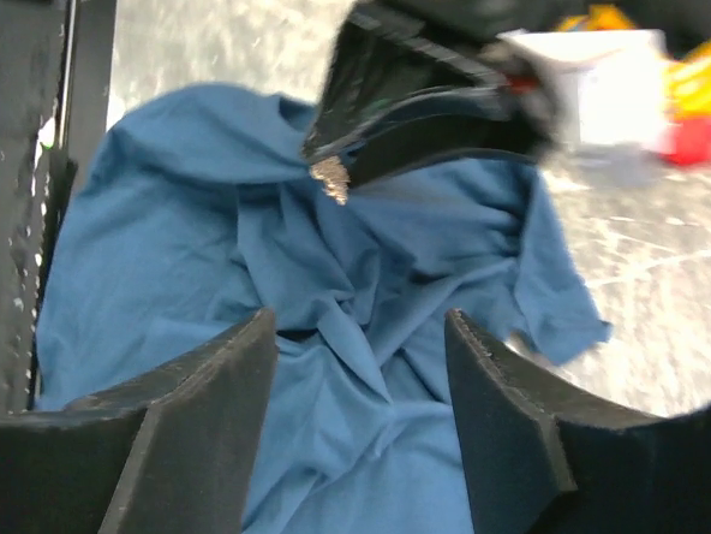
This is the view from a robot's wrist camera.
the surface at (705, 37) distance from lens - 21 centimetres
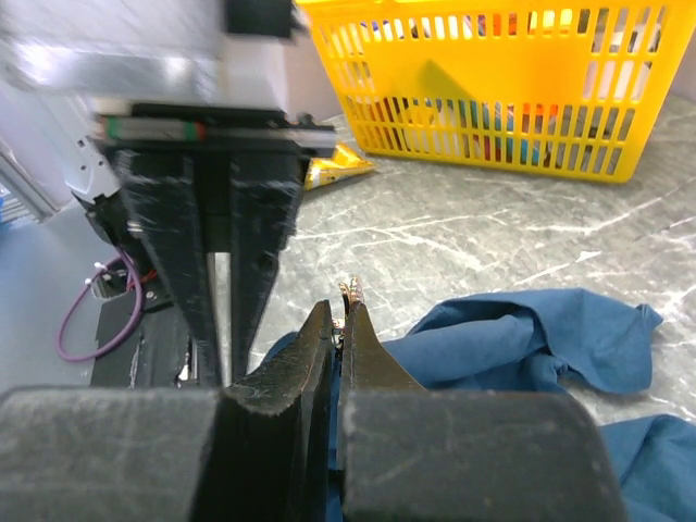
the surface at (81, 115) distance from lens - 44 centimetres
